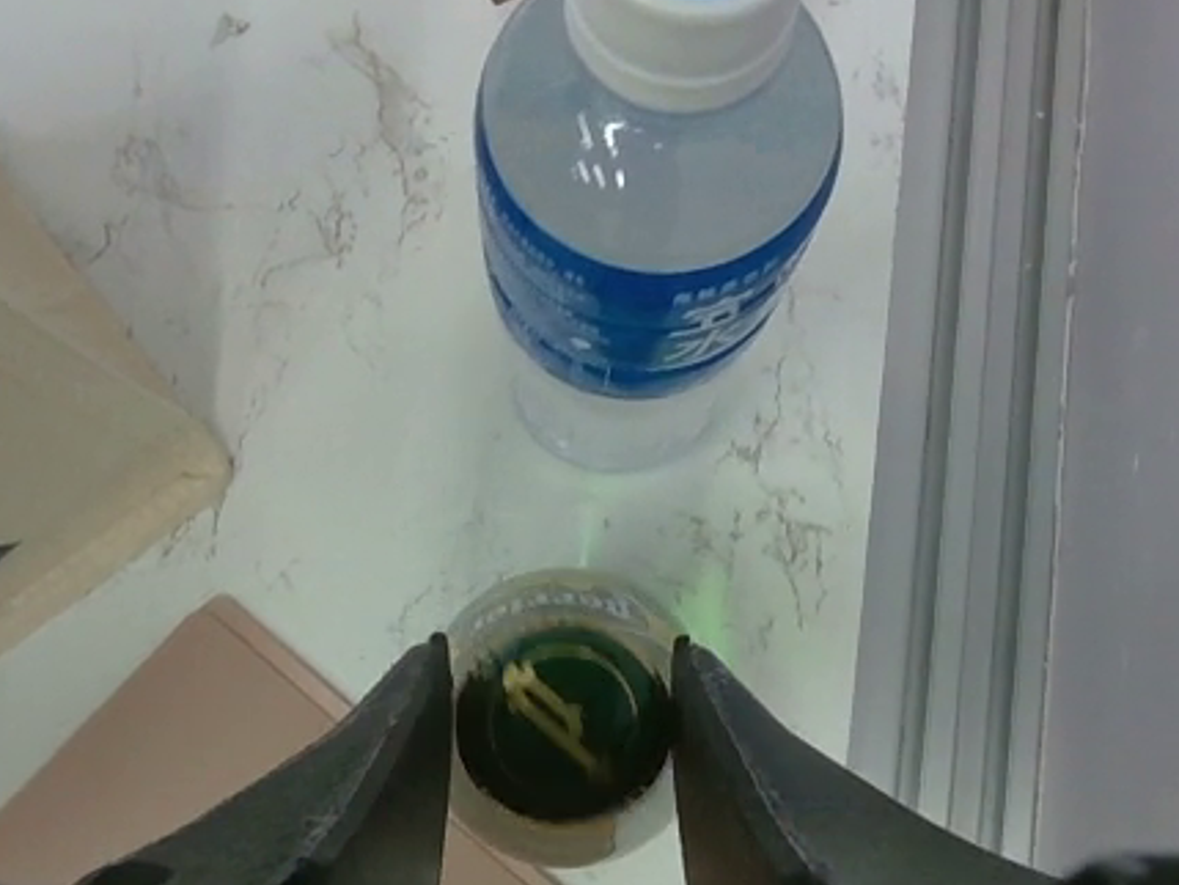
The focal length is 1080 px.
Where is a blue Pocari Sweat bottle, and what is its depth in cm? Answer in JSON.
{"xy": [663, 100], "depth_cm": 14.3}
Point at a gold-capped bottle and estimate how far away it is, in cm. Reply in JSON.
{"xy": [564, 732], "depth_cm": 13.8}
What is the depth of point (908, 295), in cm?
34.5
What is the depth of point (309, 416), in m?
0.331
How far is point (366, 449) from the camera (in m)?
0.330
